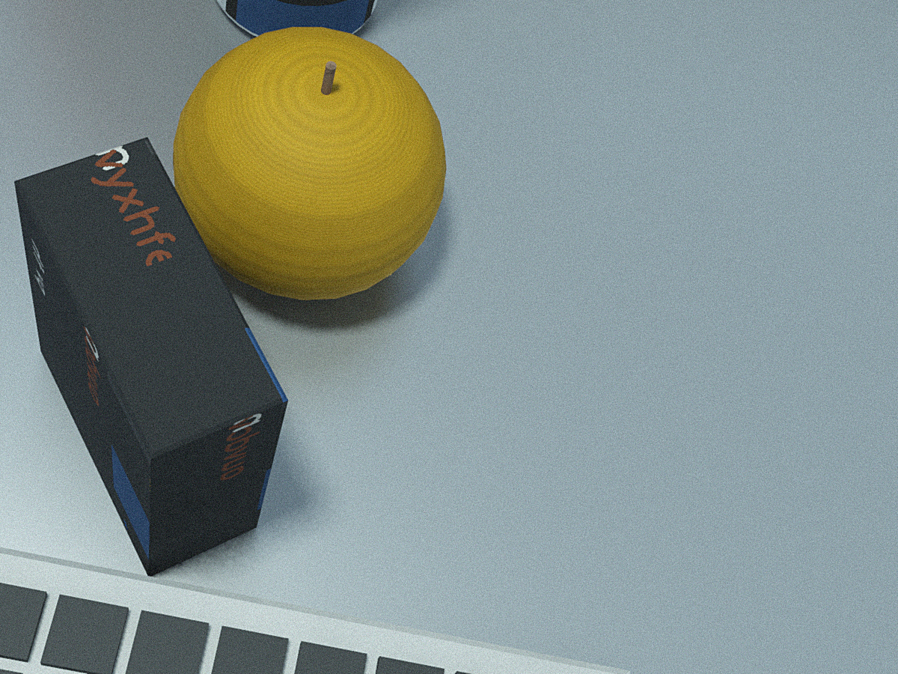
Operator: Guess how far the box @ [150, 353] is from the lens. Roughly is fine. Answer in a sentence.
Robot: The z-distance from the camera to the box @ [150, 353] is 27 cm.
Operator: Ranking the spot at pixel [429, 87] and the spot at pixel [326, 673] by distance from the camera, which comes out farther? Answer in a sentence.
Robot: Of the spot at pixel [429, 87] and the spot at pixel [326, 673], the one sitting further away is the spot at pixel [429, 87].
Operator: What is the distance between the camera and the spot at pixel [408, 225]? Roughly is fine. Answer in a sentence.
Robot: Judging by eye, the spot at pixel [408, 225] is 34 cm from the camera.
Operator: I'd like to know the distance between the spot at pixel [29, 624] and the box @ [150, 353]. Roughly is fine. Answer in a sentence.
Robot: distance from the spot at pixel [29, 624] to the box @ [150, 353] is roughly 8 cm
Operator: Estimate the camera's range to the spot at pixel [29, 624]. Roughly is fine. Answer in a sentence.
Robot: From the viewpoint of this photo, the spot at pixel [29, 624] is 30 cm away.
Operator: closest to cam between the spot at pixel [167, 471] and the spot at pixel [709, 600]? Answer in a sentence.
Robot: Between the spot at pixel [167, 471] and the spot at pixel [709, 600], the one closer to the camera is the spot at pixel [167, 471].
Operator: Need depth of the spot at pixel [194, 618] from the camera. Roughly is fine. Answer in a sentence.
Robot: The camera's distance to the spot at pixel [194, 618] comes out to 32 cm.
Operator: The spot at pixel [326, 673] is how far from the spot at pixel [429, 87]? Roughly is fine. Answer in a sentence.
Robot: A straight line from the spot at pixel [429, 87] to the spot at pixel [326, 673] would be 19 cm long.
